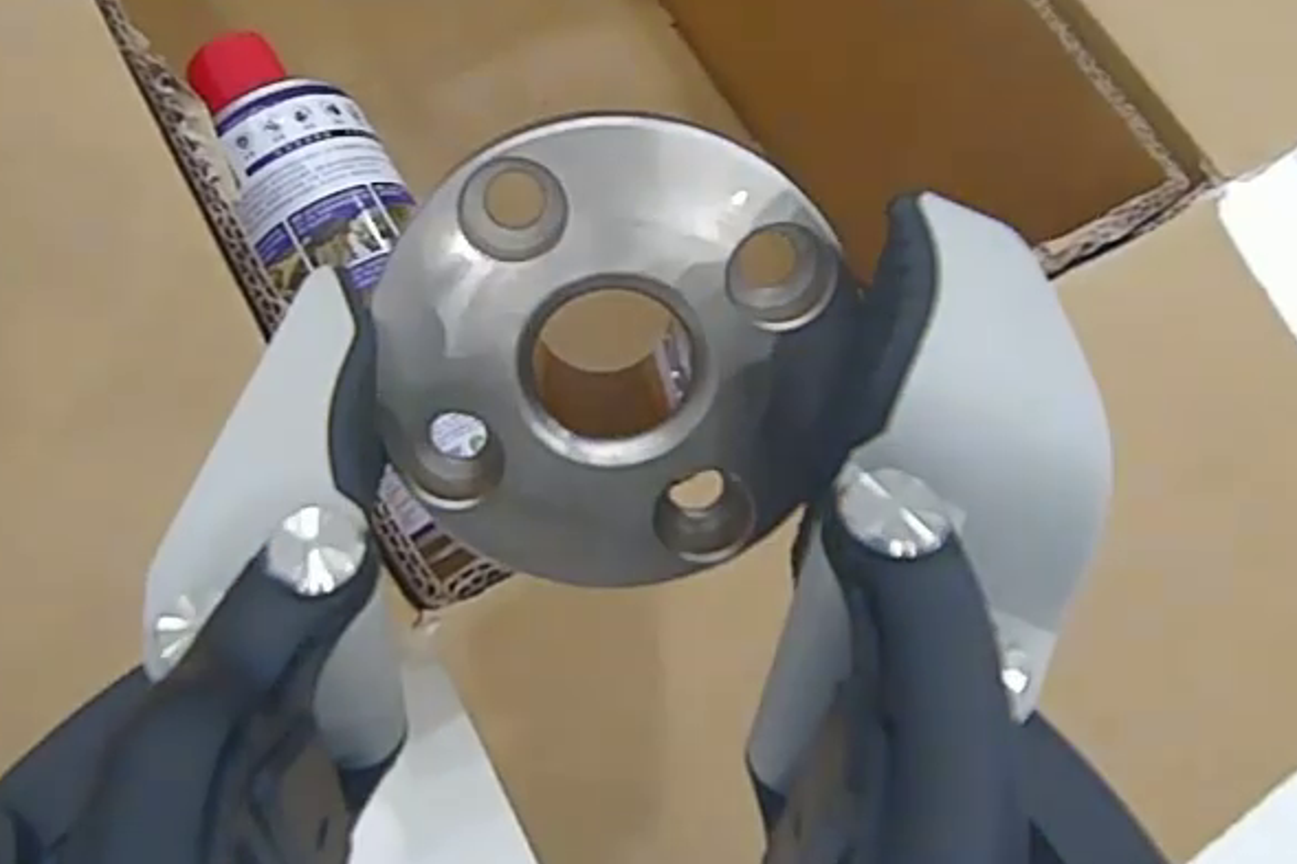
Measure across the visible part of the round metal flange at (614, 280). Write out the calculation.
Physical size: about 5.4 cm
Opposite edges: (567, 582), (640, 117)
Size in the image = sqrt((640 - 567)^2 + (582 - 117)^2) = 471 px
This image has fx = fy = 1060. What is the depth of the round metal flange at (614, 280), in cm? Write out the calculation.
Depth = focal length * physical size / size in the image = 1060 * 5.4 / 471 = 12.2 cm
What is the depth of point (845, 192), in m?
0.41
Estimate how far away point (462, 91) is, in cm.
43.2
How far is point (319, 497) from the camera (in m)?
0.10
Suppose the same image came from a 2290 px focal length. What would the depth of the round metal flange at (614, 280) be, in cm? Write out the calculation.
Depth = focal length * physical size / size in the image = 2290 * 5.4 / 471 = 26.3 cm
